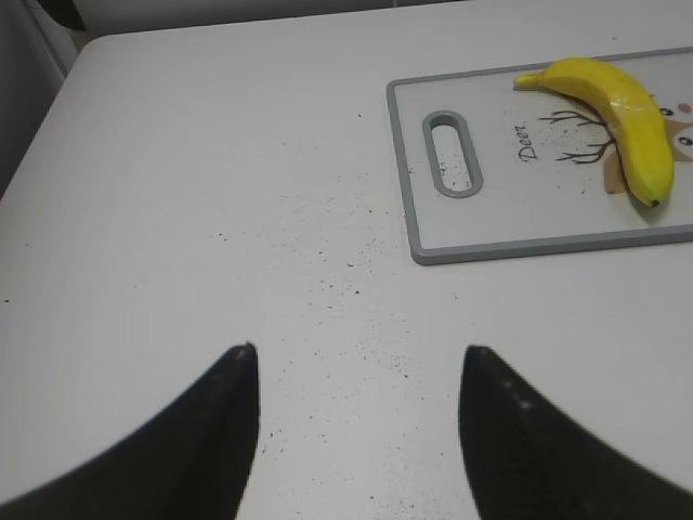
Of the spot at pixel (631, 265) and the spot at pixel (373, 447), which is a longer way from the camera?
the spot at pixel (631, 265)
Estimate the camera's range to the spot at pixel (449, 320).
about 37.0 cm
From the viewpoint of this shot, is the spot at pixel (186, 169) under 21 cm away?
no
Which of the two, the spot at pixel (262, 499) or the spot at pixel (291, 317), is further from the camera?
the spot at pixel (291, 317)
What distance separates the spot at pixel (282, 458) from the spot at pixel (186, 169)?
about 28.3 cm
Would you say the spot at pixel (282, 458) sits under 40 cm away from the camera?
yes
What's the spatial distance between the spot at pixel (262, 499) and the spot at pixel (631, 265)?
about 29.5 cm
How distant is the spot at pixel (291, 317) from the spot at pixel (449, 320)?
about 11.2 cm
